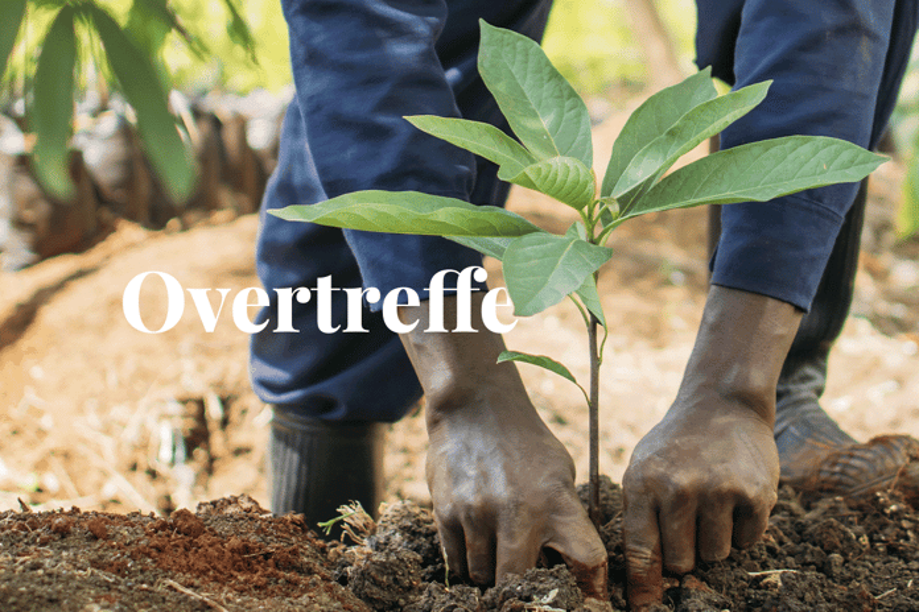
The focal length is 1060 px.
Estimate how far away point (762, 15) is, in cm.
82.5
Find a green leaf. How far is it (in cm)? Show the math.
Pixel: (411, 214)
Opposite edges: (268, 211), (540, 230)
Apparent span = √((540 − 268)² + (230 − 211)²) = 273 px
Real span ≈ 16.5 cm
Distance = focal length × real span ÷ apparent span = 1060 × 16.5 ÷ 273 = 64.1 cm
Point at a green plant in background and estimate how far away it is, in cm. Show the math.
Pixel: (577, 181)
Opposite edges: (276, 213), (884, 160)
Apparent span = √((884 − 276)² + (213 − 160)²) = 610 px
Real span ≈ 38.3 cm
Distance = focal length × real span ÷ apparent span = 1060 × 38.3 ÷ 610 = 66.6 cm
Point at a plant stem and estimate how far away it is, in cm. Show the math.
Pixel: (593, 424)
Opposite edges: (590, 313), (596, 526)
Apparent span = √((596 − 590)² + (526 − 313)²) = 213 px
Real span ≈ 15.5 cm
Distance = focal length × real span ÷ apparent span = 1060 × 15.5 ÷ 213 = 77.1 cm
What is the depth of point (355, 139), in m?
0.78
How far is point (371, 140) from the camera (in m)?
0.78
